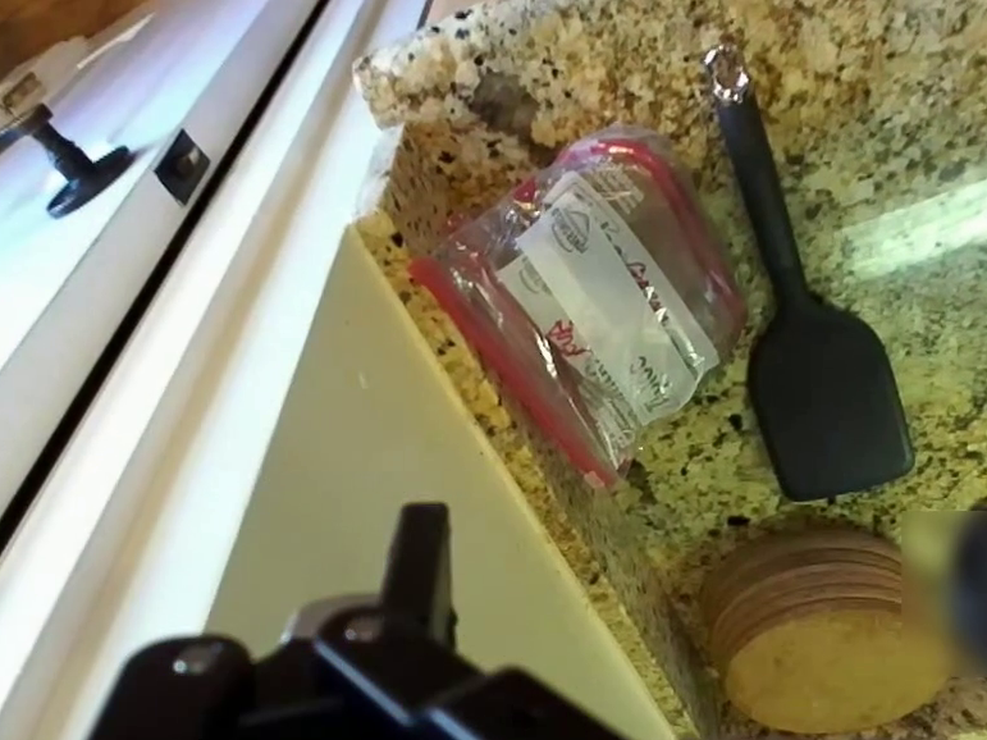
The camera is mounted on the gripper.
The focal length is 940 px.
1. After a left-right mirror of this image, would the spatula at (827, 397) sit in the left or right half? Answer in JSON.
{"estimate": "left"}
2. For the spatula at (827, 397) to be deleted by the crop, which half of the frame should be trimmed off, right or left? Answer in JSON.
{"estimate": "right"}
